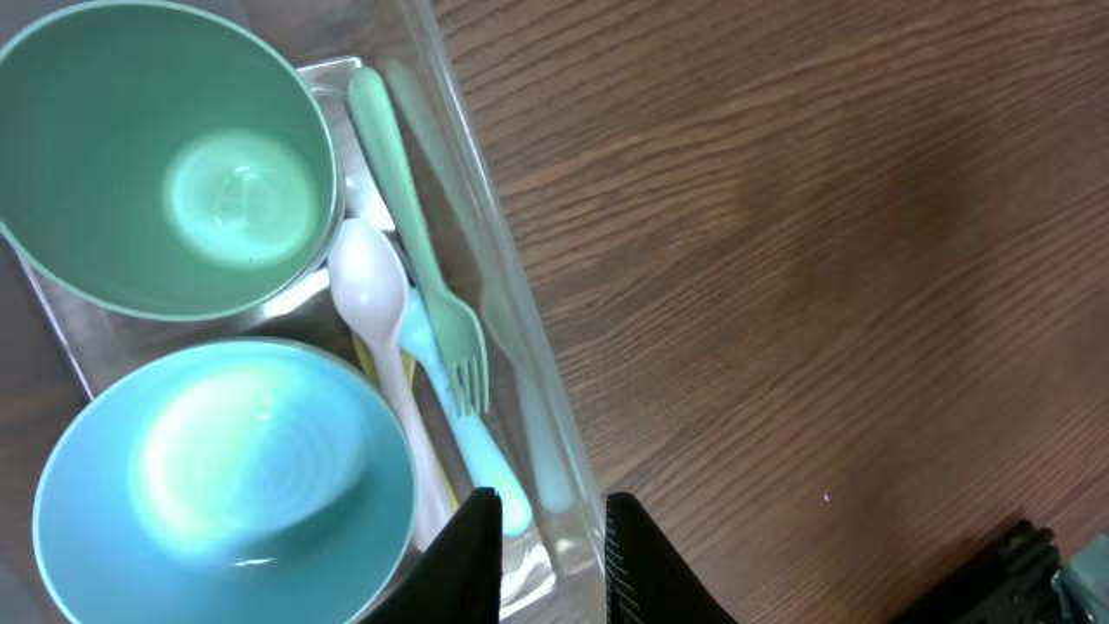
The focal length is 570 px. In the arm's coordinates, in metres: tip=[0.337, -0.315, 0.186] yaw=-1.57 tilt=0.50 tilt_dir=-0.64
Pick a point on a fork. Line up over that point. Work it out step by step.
Fork: pixel (456, 323)
Going straight down, the gripper lands at: (434, 361)
Error right in the picture: about 0.012 m
Error up in the picture: about 0.018 m
Picture right, in the arm's axes = (cos(yaw), sin(yaw)) = (cos(-1.57), sin(-1.57)) = (0.001, -1.000)
Picture up, in the arm's axes = (-sin(yaw), cos(yaw)) = (1.000, 0.001)
Move = error right * picture right + error up * picture up = 0.012 * (0.001, -1.000) + 0.018 * (1.000, 0.001) = (0.018, -0.012) m
Target = tip + move = (0.337, -0.315) + (0.018, -0.012) = (0.355, -0.327) m
Distance to move = sqrt(0.018^2 + (-0.012)^2) = 0.022 m
Lined up already (within 0.02 m)? 0.022 >= 0.02, so no
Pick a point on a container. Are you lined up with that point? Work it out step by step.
Container: pixel (333, 35)
Going straight down, the gripper lands at: (434, 361)
Error right in the picture: about -0.044 m
Error up in the picture: about 0.148 m
Picture right, in the arm's axes = (cos(yaw), sin(yaw)) = (cos(-1.57), sin(-1.57)) = (0.001, -1.000)
Picture up, in the arm's axes = (-sin(yaw), cos(yaw)) = (1.000, 0.001)
Move = error right * picture right + error up * picture up = -0.044 * (0.001, -1.000) + 0.148 * (1.000, 0.001) = (0.148, 0.044) m
Target = tip + move = (0.337, -0.315) + (0.148, 0.044) = (0.485, -0.271) m
Distance to move = sqrt(0.148^2 + 0.044^2) = 0.154 m
Lined up (within 0.02 m)? 0.154 >= 0.02, so no
